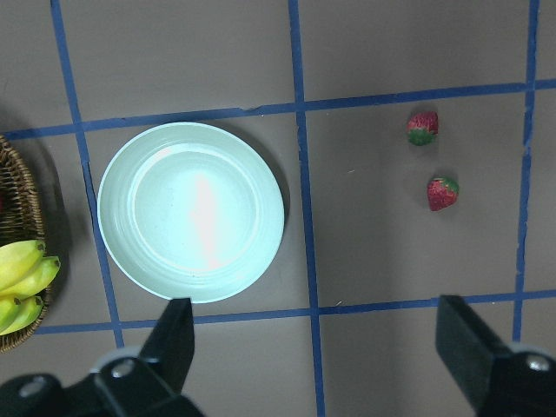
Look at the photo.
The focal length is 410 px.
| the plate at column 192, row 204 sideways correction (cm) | left: 11.9 |
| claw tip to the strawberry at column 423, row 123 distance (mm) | 299 |
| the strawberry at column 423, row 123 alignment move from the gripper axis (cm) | right: 11.9, up: 6.9 |
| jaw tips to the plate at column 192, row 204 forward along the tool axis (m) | 0.286 |
